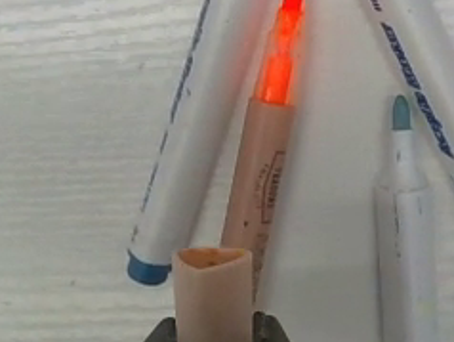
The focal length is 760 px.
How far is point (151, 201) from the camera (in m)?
0.178
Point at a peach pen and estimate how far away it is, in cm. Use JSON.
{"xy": [268, 148], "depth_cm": 17.0}
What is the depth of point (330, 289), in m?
0.184
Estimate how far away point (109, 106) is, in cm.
18.0
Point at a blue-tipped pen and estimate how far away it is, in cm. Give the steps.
Position in the image: (206, 64)
Opposite edges: (194, 29), (254, 48)
Size in the image = sqrt((254 - 194)^2 + (48 - 29)^2) = 63 px
Actual size: about 1.4 cm
Distance = focal length * actual size / size in the image = 760 * 1.4 / 63 = 16.9 cm
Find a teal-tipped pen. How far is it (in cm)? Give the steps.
Position in the image: (407, 272)
Opposite edges: (377, 283), (433, 281)
Size in the image = sqrt((433 - 377)^2 + (283 - 281)^2) = 56 px
Actual size: about 1.3 cm
Distance = focal length * actual size / size in the image = 760 * 1.3 / 56 = 17.6 cm
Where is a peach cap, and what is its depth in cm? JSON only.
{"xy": [212, 279], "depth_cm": 11.9}
